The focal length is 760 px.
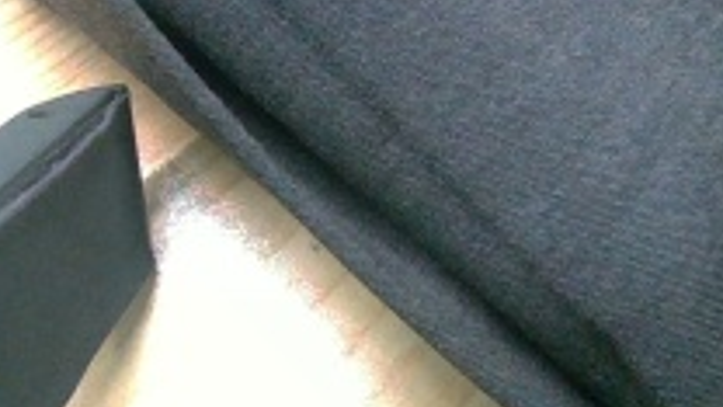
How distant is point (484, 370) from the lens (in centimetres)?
8.5

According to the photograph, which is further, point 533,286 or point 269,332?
point 269,332

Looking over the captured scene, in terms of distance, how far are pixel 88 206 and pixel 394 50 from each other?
38 mm

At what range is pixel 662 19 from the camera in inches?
3.93

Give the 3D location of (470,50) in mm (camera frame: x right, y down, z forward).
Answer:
(13, -18, 89)

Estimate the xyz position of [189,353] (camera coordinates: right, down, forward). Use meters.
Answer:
(-0.024, 0.021, 0.110)

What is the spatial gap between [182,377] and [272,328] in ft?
0.045

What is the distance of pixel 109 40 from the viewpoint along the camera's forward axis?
0.327 feet

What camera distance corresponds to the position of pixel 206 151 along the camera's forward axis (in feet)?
0.365

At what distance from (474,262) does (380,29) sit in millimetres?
29

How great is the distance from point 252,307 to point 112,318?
2.7 centimetres

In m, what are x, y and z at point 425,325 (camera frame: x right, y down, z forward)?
(0.007, 0.014, 0.086)

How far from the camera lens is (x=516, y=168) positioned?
3.33 inches

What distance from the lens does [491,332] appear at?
0.087m

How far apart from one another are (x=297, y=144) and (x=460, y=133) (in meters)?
0.021

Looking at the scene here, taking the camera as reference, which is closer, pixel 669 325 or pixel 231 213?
pixel 669 325

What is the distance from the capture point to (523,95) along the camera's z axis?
8.7cm

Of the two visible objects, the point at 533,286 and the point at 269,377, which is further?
the point at 269,377

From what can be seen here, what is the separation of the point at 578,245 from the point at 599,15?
0.110ft

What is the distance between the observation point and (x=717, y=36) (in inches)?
3.96

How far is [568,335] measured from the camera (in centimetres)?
8.2
